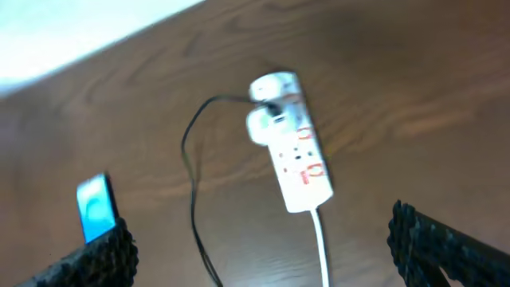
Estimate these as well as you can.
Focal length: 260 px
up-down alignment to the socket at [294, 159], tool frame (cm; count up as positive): -10.1
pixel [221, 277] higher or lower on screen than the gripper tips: lower
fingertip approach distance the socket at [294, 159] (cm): 24.7
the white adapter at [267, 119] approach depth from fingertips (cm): 25.8
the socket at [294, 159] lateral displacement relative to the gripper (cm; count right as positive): +5.7
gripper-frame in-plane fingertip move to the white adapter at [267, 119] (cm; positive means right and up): +1.8, -4.6
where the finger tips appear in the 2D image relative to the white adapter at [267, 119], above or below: below
